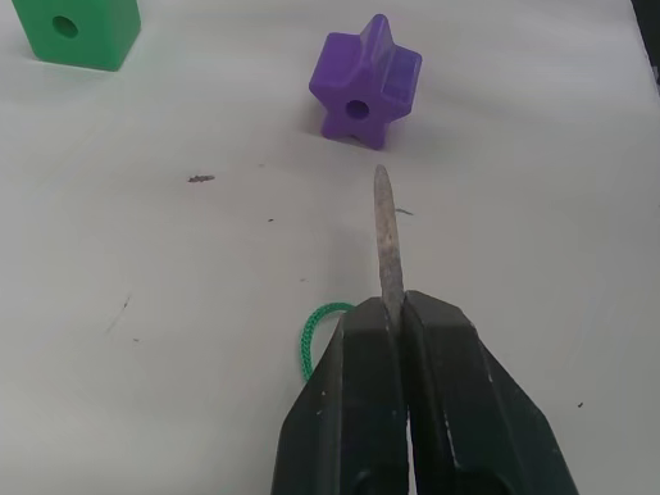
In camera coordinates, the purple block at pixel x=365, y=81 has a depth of 14.7cm.
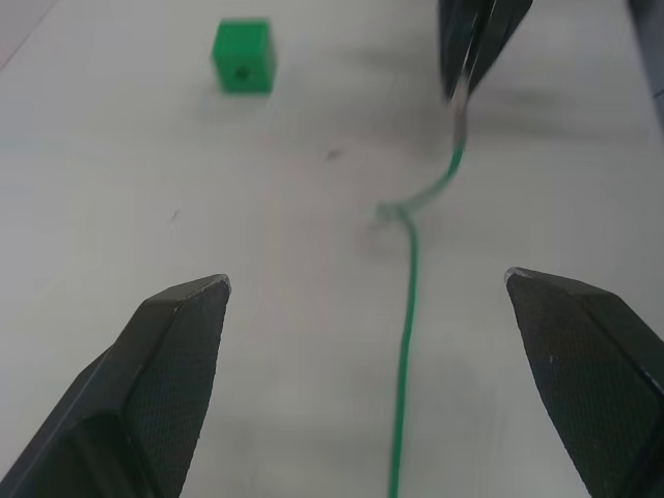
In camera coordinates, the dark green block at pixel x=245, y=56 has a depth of 24.9cm.
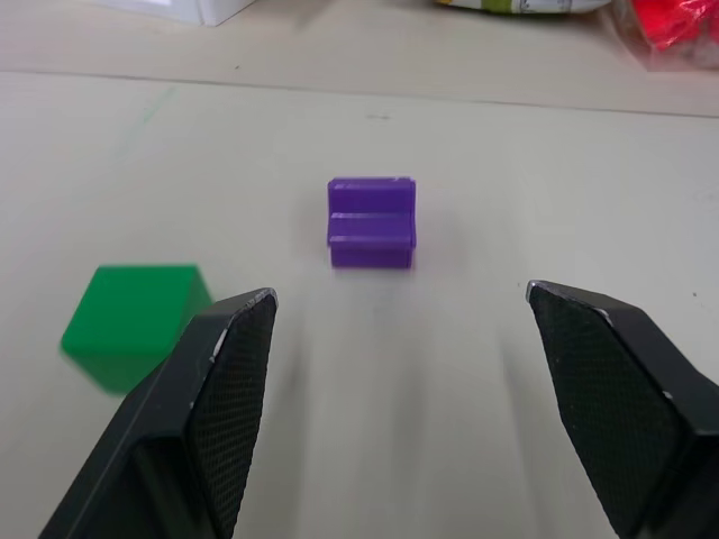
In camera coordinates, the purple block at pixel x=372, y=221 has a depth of 15.1cm.
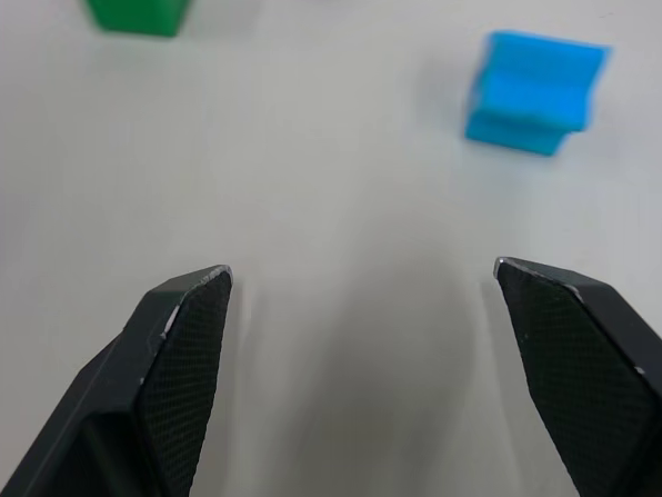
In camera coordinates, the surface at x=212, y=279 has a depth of 8.7cm.
